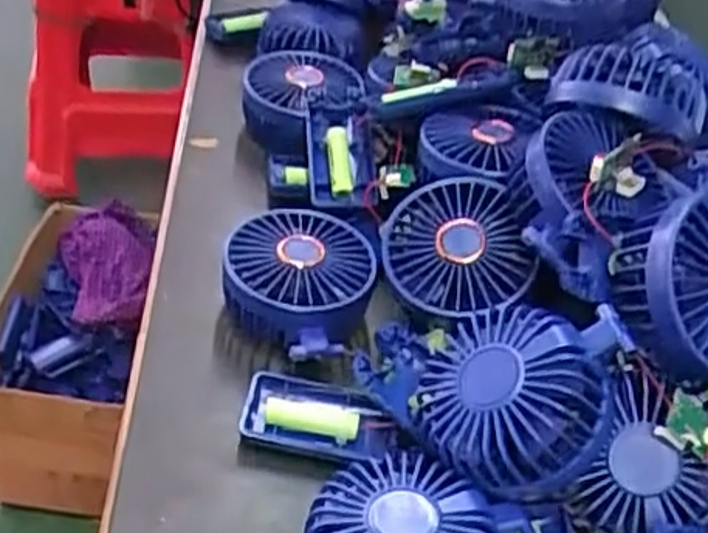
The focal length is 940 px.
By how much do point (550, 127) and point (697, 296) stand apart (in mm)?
129

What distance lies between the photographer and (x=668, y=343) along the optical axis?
1.466ft

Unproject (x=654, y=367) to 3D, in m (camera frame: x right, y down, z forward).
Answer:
(0.143, 0.048, 0.457)

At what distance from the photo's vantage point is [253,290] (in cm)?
52.6

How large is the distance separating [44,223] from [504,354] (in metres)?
1.016

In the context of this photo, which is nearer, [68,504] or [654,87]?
[654,87]

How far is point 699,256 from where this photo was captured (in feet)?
1.447

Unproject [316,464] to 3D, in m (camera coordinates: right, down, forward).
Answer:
(-0.019, 0.101, 0.480)

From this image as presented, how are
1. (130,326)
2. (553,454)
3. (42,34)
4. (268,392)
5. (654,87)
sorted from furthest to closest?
(42,34) → (130,326) → (654,87) → (268,392) → (553,454)

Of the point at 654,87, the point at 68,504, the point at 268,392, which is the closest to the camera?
the point at 268,392

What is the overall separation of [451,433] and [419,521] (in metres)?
0.049

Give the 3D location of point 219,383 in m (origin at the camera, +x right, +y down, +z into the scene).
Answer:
(-0.075, 0.065, 0.520)

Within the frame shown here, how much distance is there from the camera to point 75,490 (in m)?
1.211

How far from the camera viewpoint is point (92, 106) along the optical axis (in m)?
1.640

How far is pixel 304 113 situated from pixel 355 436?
0.896 feet

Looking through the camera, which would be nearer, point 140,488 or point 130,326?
point 140,488

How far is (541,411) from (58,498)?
0.965 m

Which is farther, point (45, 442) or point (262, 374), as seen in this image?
point (45, 442)

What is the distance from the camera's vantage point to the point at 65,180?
5.679 ft

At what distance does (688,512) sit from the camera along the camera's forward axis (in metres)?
0.452

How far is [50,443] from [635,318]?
87.1 cm

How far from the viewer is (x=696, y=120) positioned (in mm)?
572

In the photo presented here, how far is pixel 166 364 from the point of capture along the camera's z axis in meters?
0.495
